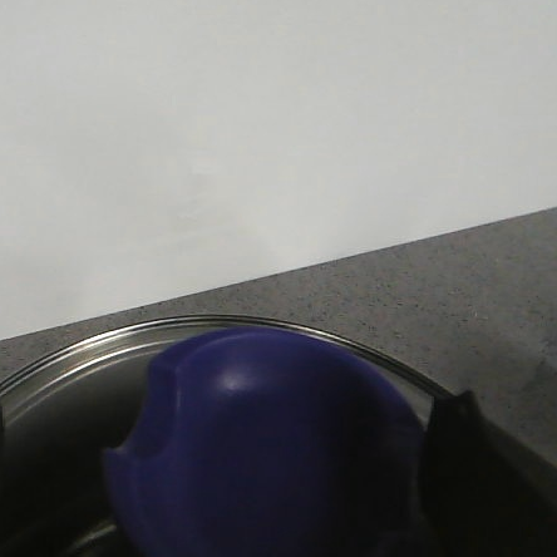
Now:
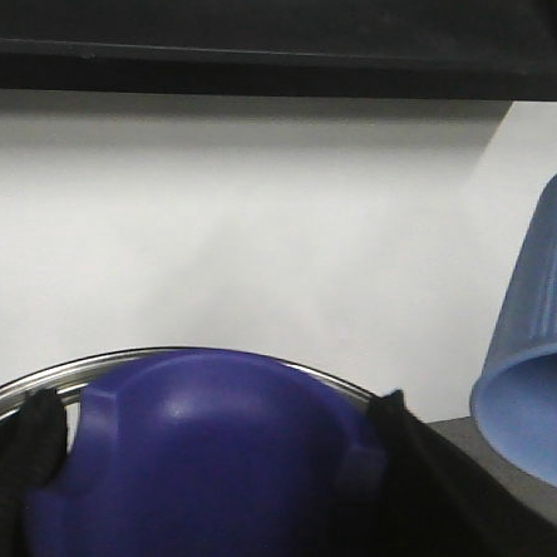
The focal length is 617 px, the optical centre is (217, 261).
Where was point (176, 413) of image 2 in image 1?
moved
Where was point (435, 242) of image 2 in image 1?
[308, 36]
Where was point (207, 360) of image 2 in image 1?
moved
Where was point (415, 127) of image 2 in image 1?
out of view
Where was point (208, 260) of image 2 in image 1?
out of view
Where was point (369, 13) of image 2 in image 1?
out of view
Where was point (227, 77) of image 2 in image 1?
out of view
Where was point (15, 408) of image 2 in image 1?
on the gripper
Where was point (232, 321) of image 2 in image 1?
[50, 153]
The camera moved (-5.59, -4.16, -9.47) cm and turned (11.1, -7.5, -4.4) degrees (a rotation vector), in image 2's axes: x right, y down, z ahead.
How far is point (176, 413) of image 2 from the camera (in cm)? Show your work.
Same point in image 1: it moved, so can't triangulate
Depth: about 11.3 cm
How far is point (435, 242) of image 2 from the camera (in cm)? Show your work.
Same point in image 1: (308, 36)
Lens distortion: small
Corrected for the turn = (308, 36) rotated by (-11.1, 7.5, 4.4) degrees = (399, 170)
Shift in y = 170 - 242 = -72 px
Pixels from centre = 170 - 261 = -91 px
Depth = (focal length * move down - pixels from centre * move ahead) / shift = (617 * (-4.16) - (-91) * (-9.47)) / (-72) = (-2566.72 - 861.77) / (-72) = -3428.49 / (-72) = 47.6 cm
